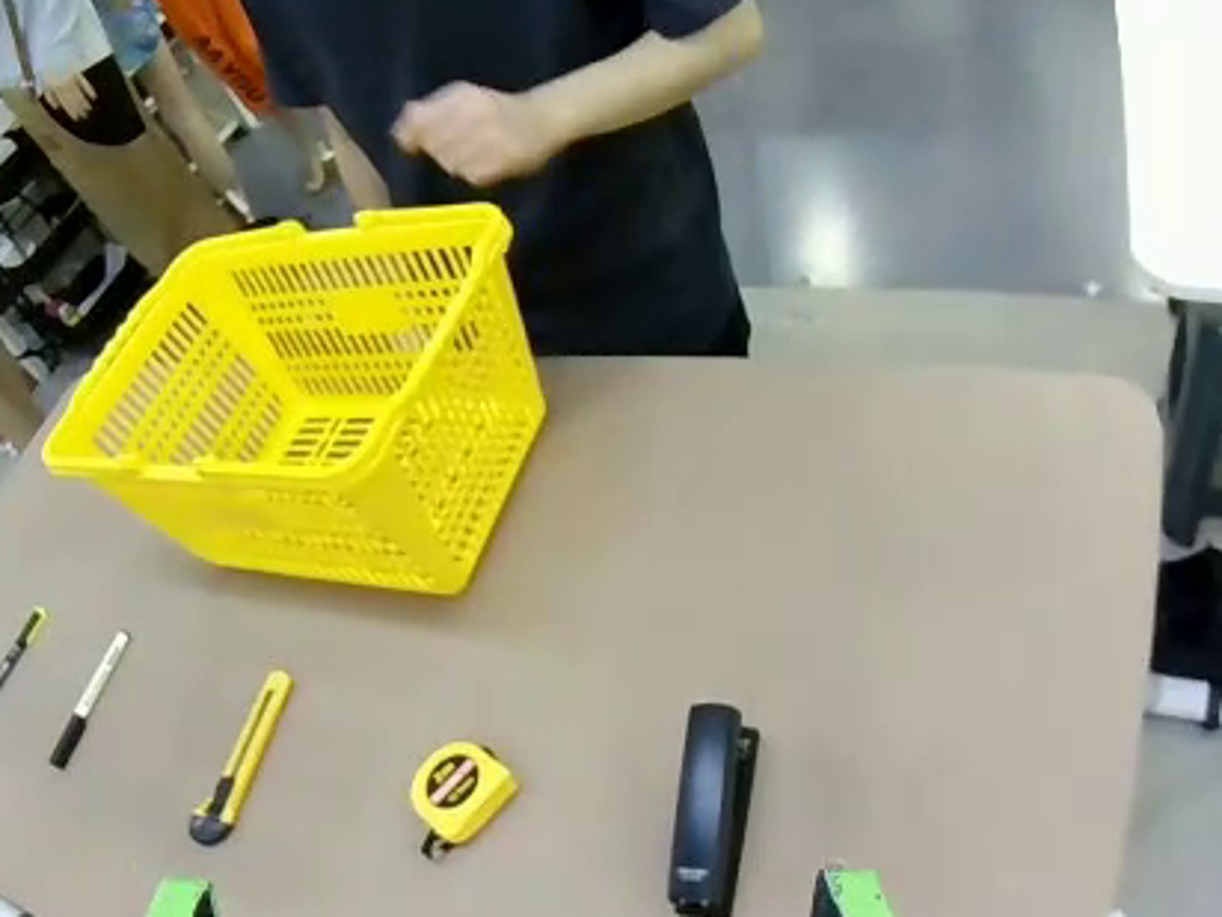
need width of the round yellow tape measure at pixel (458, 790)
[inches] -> Roughly 2.5 inches.
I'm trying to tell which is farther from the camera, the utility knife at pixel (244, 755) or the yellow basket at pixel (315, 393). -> It would be the yellow basket.
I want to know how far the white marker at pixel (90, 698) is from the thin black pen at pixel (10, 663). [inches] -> Around 6.0 inches.
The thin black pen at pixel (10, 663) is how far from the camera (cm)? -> It's about 98.7 centimetres away.
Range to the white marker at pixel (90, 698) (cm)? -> 89.9 centimetres.
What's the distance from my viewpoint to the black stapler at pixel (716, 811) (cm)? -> The camera is 57.1 centimetres from the black stapler at pixel (716, 811).
